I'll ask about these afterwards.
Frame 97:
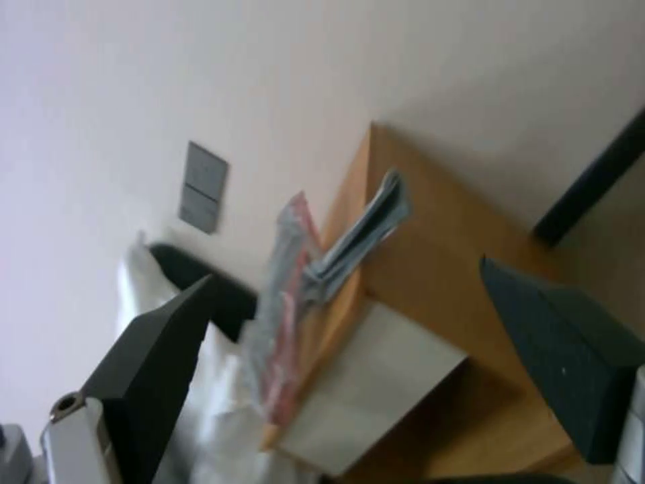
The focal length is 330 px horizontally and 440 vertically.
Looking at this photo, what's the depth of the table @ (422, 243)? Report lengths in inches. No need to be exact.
About 19 inches.

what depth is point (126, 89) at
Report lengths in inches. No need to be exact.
About 26 inches.

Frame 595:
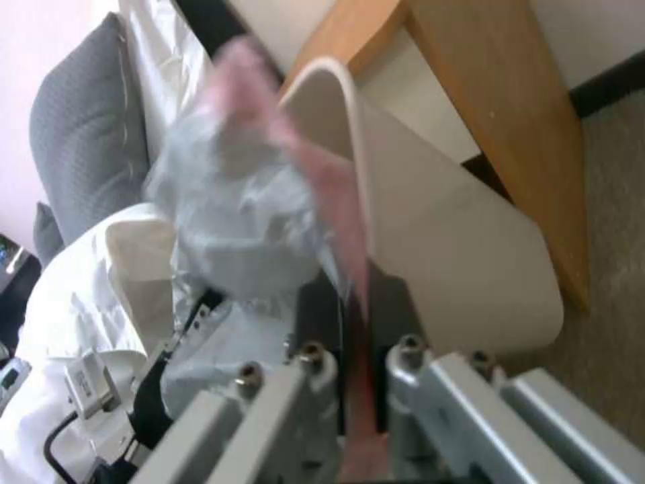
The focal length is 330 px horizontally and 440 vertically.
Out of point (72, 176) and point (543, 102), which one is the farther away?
Point (72, 176).

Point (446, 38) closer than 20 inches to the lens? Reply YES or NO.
YES.

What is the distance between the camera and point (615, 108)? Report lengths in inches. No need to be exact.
About 23 inches.

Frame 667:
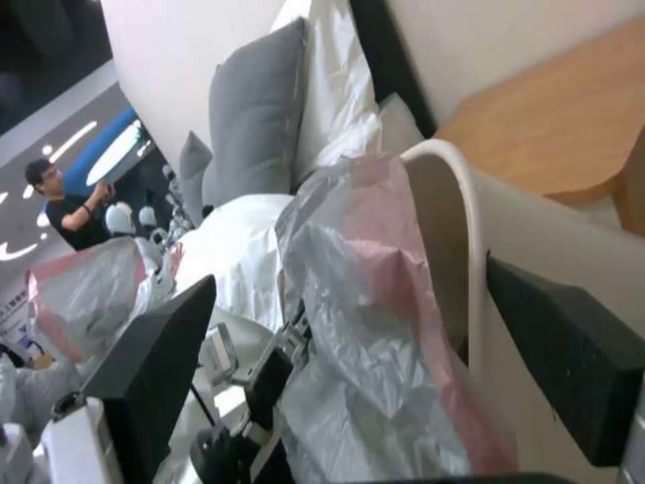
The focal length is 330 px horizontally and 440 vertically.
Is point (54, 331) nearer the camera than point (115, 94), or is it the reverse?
Point (54, 331).

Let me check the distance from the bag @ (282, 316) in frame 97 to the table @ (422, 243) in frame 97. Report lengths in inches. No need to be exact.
About 8 inches.

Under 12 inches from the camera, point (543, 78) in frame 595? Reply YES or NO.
NO.

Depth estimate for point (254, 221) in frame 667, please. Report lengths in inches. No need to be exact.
About 21 inches.

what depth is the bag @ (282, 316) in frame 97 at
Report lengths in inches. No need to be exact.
About 17 inches.

